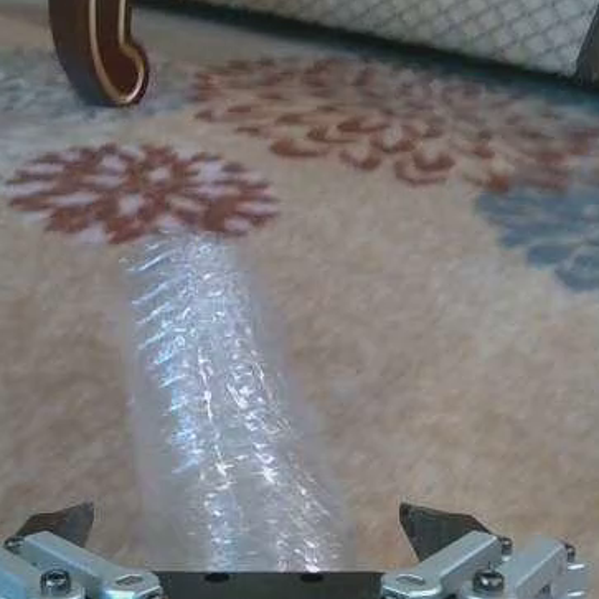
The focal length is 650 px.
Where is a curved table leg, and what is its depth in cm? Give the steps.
Position in the image: (101, 42)
Opposite edges: (55, 42), (130, 29)
Size in pixels = sqrt((130 - 55)**2 + (42 - 29)**2) = 76 px
Real size ~ 7.9 cm
Distance = focal length * real size / size in pixels = 650 * 7.9 / 76 = 67.6 cm
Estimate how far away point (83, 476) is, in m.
0.277
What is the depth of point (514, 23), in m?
0.895
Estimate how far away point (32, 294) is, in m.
0.393
